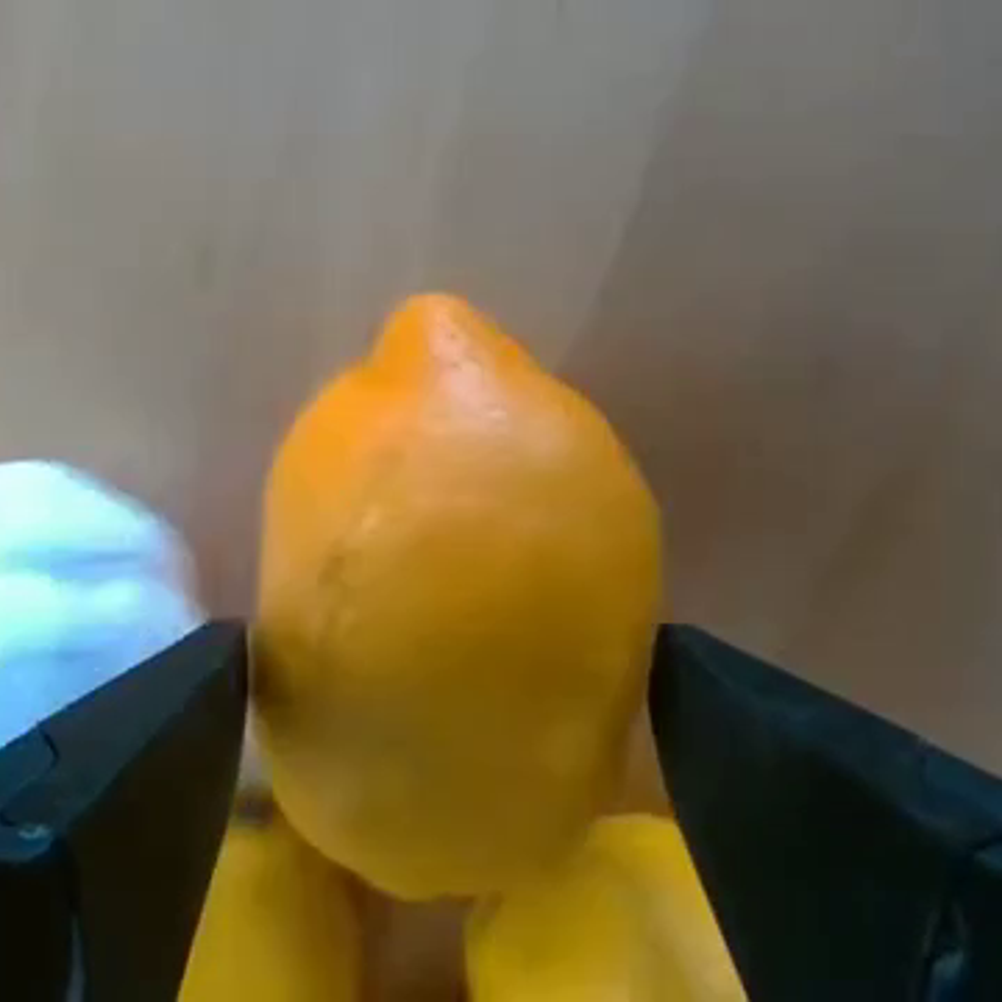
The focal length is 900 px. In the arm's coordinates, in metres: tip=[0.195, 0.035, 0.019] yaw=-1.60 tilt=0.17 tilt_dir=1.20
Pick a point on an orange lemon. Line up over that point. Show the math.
Orange lemon: at (443, 583)
Where the gripper would land: (453, 667)
Gap right in the picture: about 0.000 m
Gap up in the picture: about 0.016 m
Picture right, in the arm's axes = (cos(yaw), sin(yaw)) = (cos(-1.60), sin(-1.60)) = (-0.029, -1.000)
Picture up, in the arm's axes = (-sin(yaw), cos(yaw)) = (1.000, -0.029)
Move = gap right * picture right + gap up * picture up = 0.000 * (-0.029, -1.000) + 0.016 * (1.000, -0.029) = (0.016, 0.000) m
New position = tip + move = (0.195, 0.035) + (0.016, 0.000) = (0.211, 0.035) m
Length of the move = sqrt(0.016^2 + 0.000^2) = 0.016 m
Lined up already (within 0.02 m)? 0.016 < 0.02, so yes
